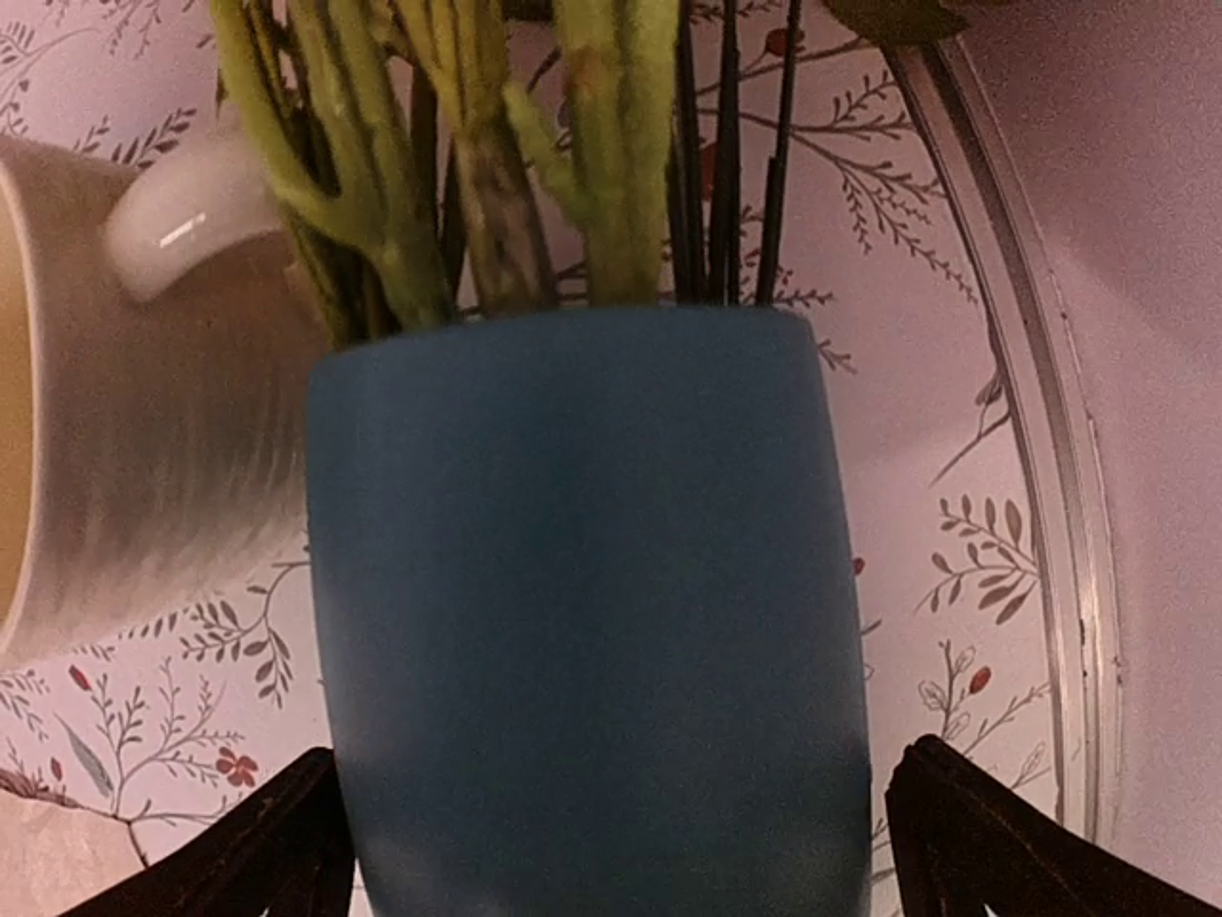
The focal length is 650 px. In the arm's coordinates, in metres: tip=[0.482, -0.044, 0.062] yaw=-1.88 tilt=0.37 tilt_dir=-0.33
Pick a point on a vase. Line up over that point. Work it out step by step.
Vase: at (587, 602)
Spot straight below the gripper: (619, 665)
Gap right in the picture ≈ -0.003 m
Gap up in the picture ≈ 0.041 m
Picture right, in the arm's axes = (cos(yaw), sin(yaw)) = (cos(-1.88), sin(-1.88)) = (-0.304, -0.953)
Picture up, in the arm's axes = (-sin(yaw), cos(yaw)) = (0.953, -0.304)
Move = gap right · picture right + gap up · picture up = -0.003 · (-0.304, -0.953) + 0.041 · (0.953, -0.304) = (0.040, -0.010) m
Target = tip + move = (0.482, -0.044) + (0.040, -0.010) = (0.522, -0.054) m
Distance to move = √(0.040² + (-0.010)²) = 0.041 m
Already lined up (within 0.02 m)? 0.041 ≥ 0.02, so no
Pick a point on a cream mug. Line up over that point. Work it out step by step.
Cream mug: at (155, 383)
Spot straight below the gripper: (619, 665)
Gap right in the picture ≈ -0.069 m
Gap up in the picture ≈ 0.065 m
Picture right, in the arm's axes = (cos(yaw), sin(yaw)) = (cos(-1.88), sin(-1.88)) = (-0.304, -0.953)
Picture up, in the arm's axes = (-sin(yaw), cos(yaw)) = (0.953, -0.304)
Move = gap right · picture right + gap up · picture up = -0.069 · (-0.304, -0.953) + 0.065 · (0.953, -0.304) = (0.083, 0.046) m
Target = tip + move = (0.482, -0.044) + (0.083, 0.046) = (0.565, 0.002) m
Distance to move = √(0.083² + 0.046²) = 0.095 m
Already lined up (within 0.02 m)? 0.095 ≥ 0.02, so no
